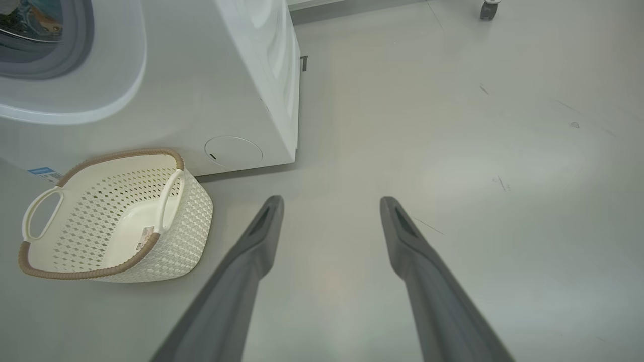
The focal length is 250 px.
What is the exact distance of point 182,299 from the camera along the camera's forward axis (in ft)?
1.41

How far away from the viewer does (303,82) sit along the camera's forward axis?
690mm

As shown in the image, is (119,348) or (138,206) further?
(138,206)

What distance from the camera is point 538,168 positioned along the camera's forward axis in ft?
1.45

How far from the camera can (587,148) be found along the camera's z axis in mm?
443

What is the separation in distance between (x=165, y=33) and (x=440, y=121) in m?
0.51

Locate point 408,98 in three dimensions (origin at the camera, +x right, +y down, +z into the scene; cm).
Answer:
(21.1, -19.2, 59.0)

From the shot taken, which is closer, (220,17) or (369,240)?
(220,17)

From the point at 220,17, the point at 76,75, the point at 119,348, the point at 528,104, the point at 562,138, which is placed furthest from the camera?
the point at 528,104

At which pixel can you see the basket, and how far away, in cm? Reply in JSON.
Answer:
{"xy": [90, 274], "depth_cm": 31.7}

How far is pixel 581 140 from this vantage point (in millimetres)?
453

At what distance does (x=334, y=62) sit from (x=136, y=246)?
662mm

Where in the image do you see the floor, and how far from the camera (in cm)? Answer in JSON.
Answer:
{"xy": [453, 151], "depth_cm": 49.3}

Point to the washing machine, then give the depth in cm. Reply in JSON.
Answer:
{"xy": [226, 90], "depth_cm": 34.2}

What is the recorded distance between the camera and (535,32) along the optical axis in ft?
2.08

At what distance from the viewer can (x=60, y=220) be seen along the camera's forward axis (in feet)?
1.41

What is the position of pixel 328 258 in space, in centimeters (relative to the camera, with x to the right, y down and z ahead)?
(1.6, 13.4, 42.7)

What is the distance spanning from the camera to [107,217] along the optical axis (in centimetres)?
50.8

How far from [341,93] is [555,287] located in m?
0.56

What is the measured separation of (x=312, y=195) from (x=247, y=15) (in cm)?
31.3
